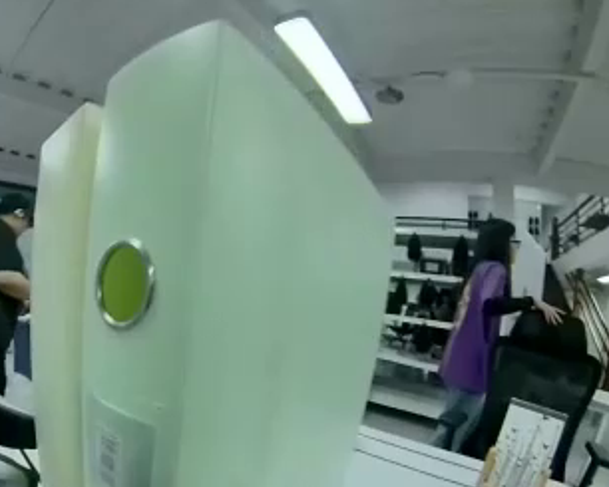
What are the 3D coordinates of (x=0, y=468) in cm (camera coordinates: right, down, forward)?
(-12.3, 8.8, 5.8)

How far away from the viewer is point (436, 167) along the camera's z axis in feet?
12.40

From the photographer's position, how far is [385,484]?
1.197ft

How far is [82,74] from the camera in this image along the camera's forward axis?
2.14m

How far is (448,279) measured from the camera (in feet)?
9.52

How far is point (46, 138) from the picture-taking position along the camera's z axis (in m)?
2.87

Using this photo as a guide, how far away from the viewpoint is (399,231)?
3.17m

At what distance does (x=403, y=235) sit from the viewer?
10.348 ft

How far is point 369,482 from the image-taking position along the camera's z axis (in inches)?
14.31

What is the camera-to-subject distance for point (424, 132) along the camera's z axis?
335.6 cm
